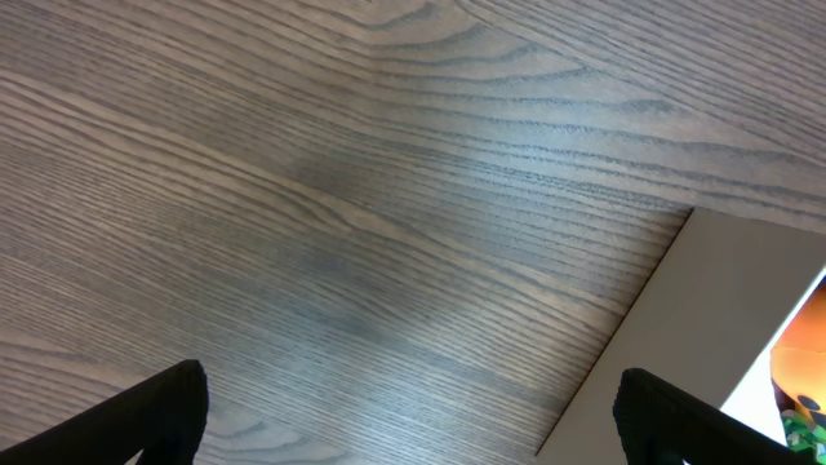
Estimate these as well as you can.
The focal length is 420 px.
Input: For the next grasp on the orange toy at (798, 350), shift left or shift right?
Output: Right!
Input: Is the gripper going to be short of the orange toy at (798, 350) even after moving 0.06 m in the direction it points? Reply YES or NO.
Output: YES.
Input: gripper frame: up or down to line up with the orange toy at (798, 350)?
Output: Down.
